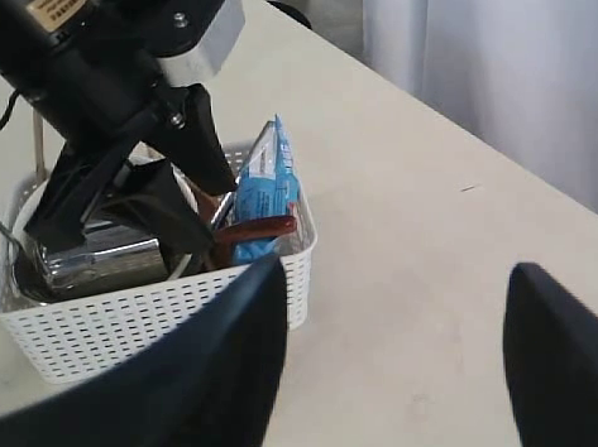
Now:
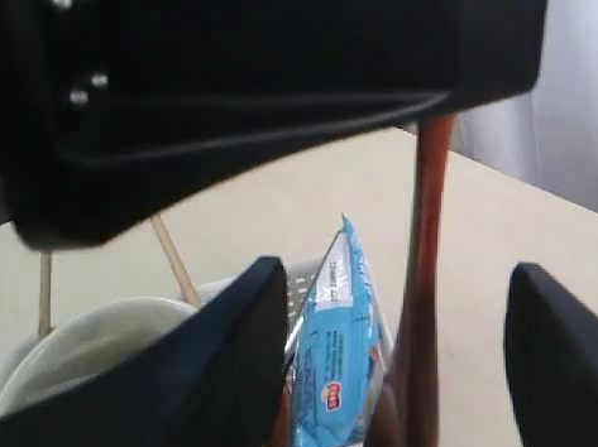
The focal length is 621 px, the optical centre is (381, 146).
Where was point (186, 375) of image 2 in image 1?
on the gripper
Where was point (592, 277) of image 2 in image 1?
[442, 173]
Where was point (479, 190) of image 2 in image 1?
[373, 99]
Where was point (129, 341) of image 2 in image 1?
hidden
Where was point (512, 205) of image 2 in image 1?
[396, 114]
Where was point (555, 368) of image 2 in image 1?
on the gripper
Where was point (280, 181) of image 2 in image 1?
hidden
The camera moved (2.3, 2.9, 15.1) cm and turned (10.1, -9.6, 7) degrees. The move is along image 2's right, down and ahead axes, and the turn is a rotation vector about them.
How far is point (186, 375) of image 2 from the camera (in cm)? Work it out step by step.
In image 1: it moves with the camera, so can't triangulate
Estimated depth ≈ 7.4 cm
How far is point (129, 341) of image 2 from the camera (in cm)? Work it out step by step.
In image 1: hidden, so can't triangulate
Estimated depth ≈ 35.4 cm
